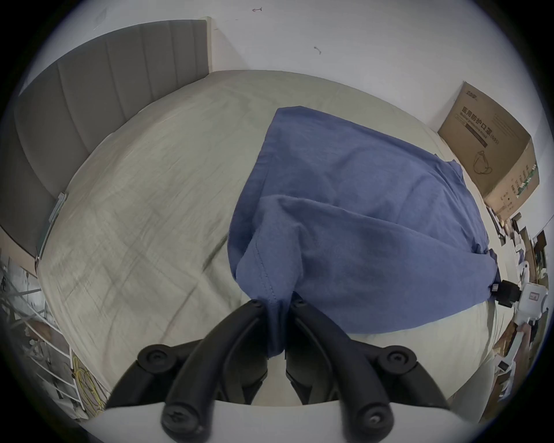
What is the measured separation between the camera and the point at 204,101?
1.059 feet

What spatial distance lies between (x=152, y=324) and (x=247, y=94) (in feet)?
1.675

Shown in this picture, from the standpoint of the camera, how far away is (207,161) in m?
0.198

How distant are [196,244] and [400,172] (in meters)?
0.330

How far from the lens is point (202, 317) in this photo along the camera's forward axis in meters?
0.108

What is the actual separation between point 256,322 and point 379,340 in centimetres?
12.7

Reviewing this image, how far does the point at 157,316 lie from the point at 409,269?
24.9cm

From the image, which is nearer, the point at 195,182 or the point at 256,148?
the point at 195,182

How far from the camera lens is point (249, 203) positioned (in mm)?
167

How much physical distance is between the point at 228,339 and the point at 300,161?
20.7 cm

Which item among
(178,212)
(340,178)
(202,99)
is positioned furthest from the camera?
(202,99)

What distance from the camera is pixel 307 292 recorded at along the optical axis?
0.124 metres

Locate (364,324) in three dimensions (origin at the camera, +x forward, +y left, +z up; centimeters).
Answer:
(11.4, -7.7, -9.0)

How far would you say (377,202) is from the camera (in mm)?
183

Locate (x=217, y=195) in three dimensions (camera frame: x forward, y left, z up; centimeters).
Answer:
(17.0, 6.6, 2.9)

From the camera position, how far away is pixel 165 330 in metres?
0.096

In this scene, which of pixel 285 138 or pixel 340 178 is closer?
pixel 340 178

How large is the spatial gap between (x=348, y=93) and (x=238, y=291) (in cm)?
79.3

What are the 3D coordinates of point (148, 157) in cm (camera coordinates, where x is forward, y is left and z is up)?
(20.0, 20.9, 10.5)

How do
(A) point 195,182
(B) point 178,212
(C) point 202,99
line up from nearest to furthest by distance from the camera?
(B) point 178,212, (A) point 195,182, (C) point 202,99

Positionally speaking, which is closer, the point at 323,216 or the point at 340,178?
the point at 323,216

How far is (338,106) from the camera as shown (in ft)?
1.210

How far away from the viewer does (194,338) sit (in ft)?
0.322
